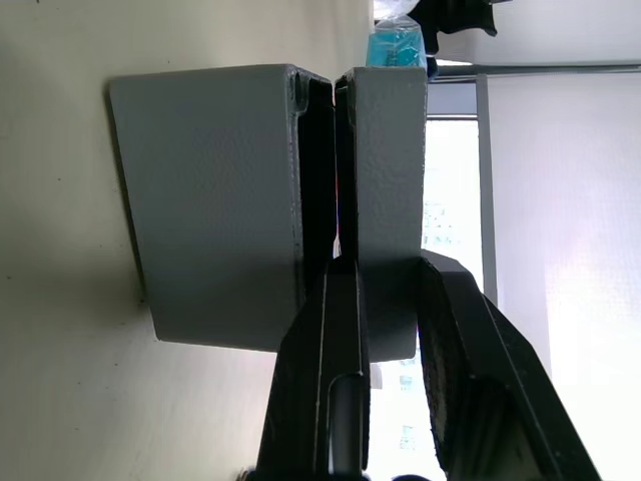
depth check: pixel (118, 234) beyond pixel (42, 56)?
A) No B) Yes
B)
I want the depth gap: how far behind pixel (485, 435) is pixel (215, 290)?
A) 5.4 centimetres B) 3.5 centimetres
B)
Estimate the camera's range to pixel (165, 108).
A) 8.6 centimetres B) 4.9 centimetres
A)
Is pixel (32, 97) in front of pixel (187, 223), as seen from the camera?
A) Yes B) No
A)
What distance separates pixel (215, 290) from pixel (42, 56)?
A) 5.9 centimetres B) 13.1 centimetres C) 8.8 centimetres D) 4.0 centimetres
A)
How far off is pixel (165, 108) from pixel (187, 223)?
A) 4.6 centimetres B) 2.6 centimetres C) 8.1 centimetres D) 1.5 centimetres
B)
